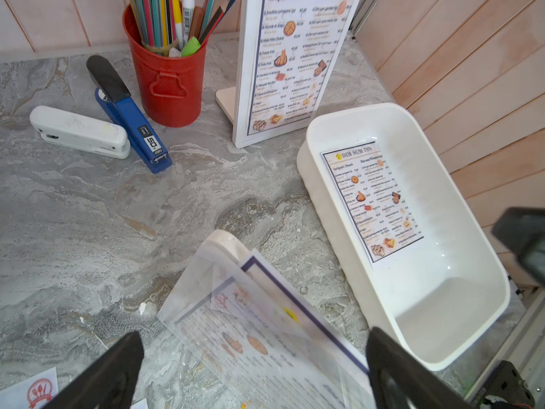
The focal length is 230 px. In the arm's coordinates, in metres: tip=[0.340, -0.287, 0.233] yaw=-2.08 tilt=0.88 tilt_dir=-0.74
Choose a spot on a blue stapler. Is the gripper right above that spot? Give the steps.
Blue stapler: pixel (112, 94)
Spot straight below the gripper: (207, 317)
Offset right in the image ~ -0.141 m
Offset up in the image ~ 0.242 m
Image right, in the arm's axes = (cos(yaw), sin(yaw)) = (cos(-2.08), sin(-2.08)) = (-0.487, -0.873)
Image up, in the arm's axes = (-sin(yaw), cos(yaw)) = (0.873, -0.487)
Move = offset right * image right + offset up * image up = -0.141 * (-0.487, -0.873) + 0.242 * (0.873, -0.487) = (0.280, 0.005) m
New position = tip + move = (0.340, -0.287) + (0.280, 0.005) = (0.620, -0.282) m
Distance to move = sqrt(0.280**2 + 0.005**2) = 0.280 m
Lined up (within 0.02 m)? 0.280 >= 0.02, so no
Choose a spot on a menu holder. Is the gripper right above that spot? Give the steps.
Menu holder: pixel (291, 33)
Spot straight below the gripper: (207, 317)
Offset right in the image ~ 0.063 m
Offset up in the image ~ 0.292 m
Image right, in the arm's axes = (cos(yaw), sin(yaw)) = (cos(-2.08), sin(-2.08)) = (-0.487, -0.873)
Image up, in the arm's axes = (-sin(yaw), cos(yaw)) = (0.873, -0.487)
Move = offset right * image right + offset up * image up = 0.063 * (-0.487, -0.873) + 0.292 * (0.873, -0.487) = (0.224, -0.197) m
New position = tip + move = (0.340, -0.287) + (0.224, -0.197) = (0.564, -0.484) m
Distance to move = sqrt(0.224**2 + (-0.197)**2) = 0.298 m
Lined up (within 0.02 m)? 0.298 >= 0.02, so no
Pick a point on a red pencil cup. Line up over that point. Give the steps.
Red pencil cup: pixel (169, 78)
Spot straight below the gripper: (207, 317)
Offset right in the image ~ -0.073 m
Offset up in the image ~ 0.247 m
Image right, in the arm's axes = (cos(yaw), sin(yaw)) = (cos(-2.08), sin(-2.08)) = (-0.487, -0.873)
Image up, in the arm's axes = (-sin(yaw), cos(yaw)) = (0.873, -0.487)
Move = offset right * image right + offset up * image up = -0.073 * (-0.487, -0.873) + 0.247 * (0.873, -0.487) = (0.251, -0.057) m
New position = tip + move = (0.340, -0.287) + (0.251, -0.057) = (0.591, -0.344) m
Distance to move = sqrt(0.251**2 + (-0.057)**2) = 0.257 m
Lined up already (within 0.02 m)? 0.257 >= 0.02, so no
